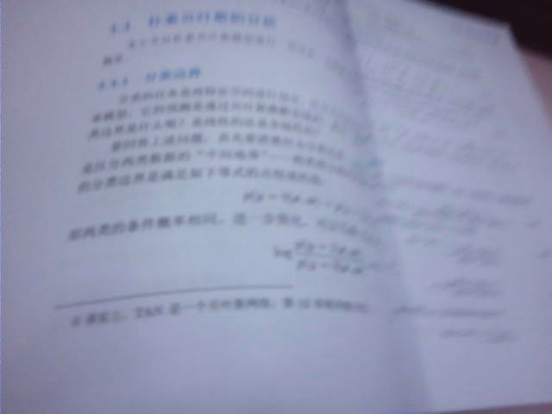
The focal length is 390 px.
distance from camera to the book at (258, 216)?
About 0.101 m.
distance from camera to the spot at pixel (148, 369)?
About 0.080 m.
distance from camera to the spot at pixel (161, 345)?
About 0.082 m.
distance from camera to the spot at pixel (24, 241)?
About 0.093 m.
